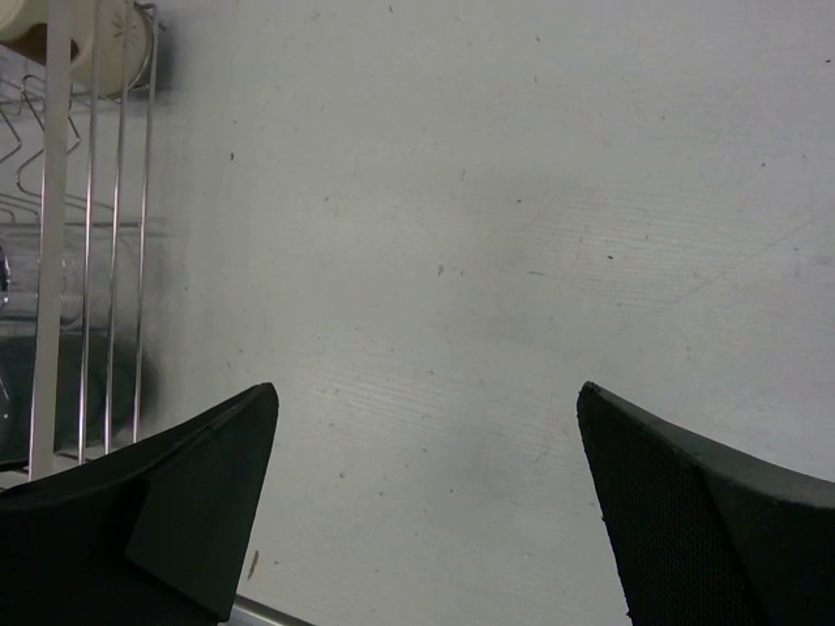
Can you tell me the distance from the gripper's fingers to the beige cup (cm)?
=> 37.6 centimetres
